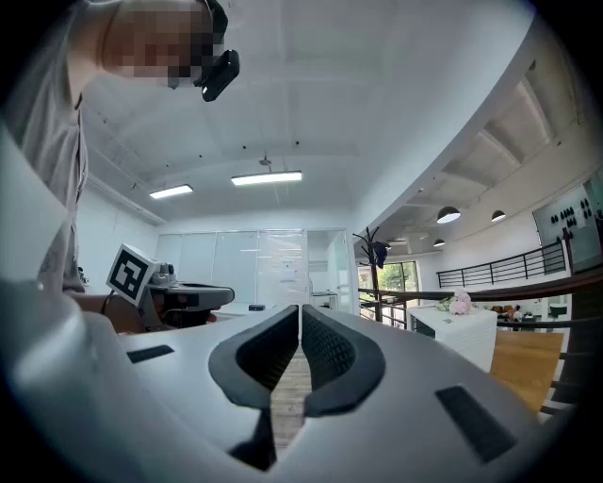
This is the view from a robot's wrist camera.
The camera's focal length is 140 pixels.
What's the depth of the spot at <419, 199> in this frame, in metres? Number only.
3.730
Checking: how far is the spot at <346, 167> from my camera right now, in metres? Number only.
2.879
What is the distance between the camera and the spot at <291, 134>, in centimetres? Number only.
227.5
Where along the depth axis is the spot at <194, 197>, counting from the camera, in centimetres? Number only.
342.5
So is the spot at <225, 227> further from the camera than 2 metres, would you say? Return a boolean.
True
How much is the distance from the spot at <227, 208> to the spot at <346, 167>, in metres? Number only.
3.072
